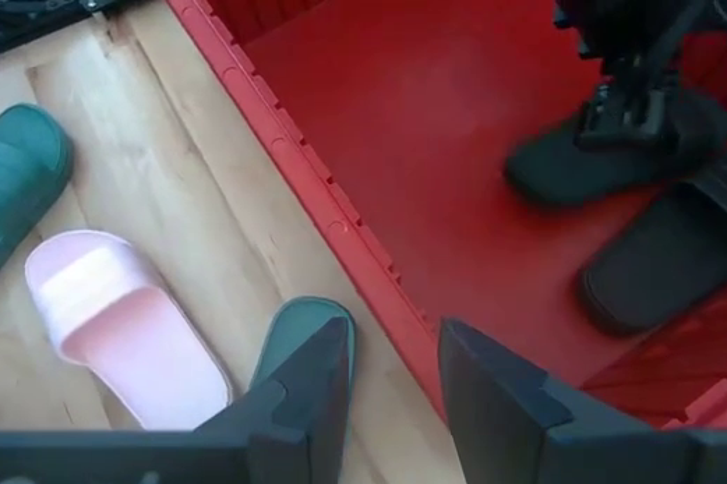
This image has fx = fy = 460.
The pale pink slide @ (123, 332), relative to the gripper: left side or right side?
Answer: left
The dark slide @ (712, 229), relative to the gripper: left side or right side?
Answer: right
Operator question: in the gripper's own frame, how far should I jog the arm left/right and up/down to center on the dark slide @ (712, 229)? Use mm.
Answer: right: 297 millimetres and down: 61 millimetres
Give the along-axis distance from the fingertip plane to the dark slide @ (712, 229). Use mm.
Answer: 277 millimetres
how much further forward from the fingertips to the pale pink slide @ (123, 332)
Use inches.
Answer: 9.9 inches
